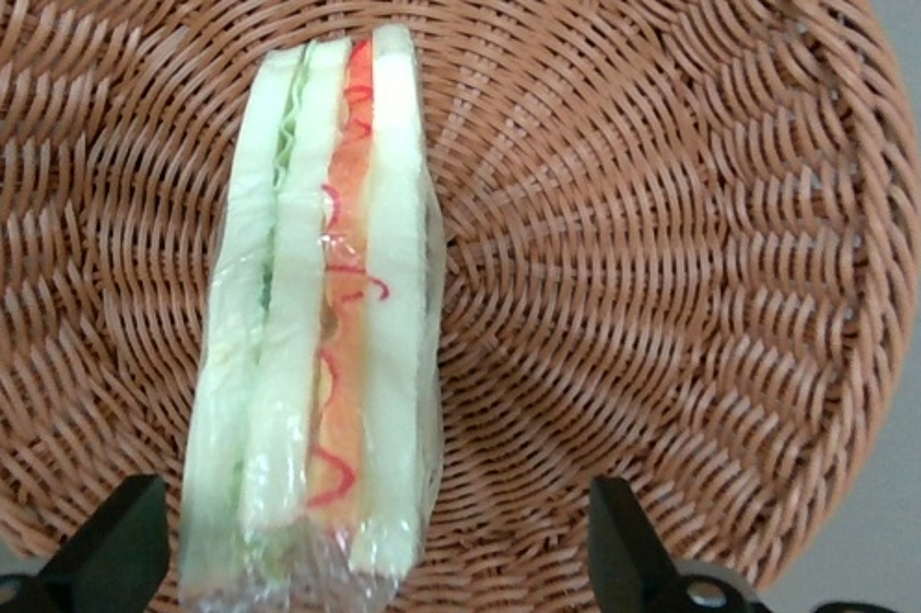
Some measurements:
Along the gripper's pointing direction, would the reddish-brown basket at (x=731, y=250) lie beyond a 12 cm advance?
no
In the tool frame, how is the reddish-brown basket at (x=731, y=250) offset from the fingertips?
right: 11.1 cm, then up: 4.1 cm, then forward: 8.3 cm
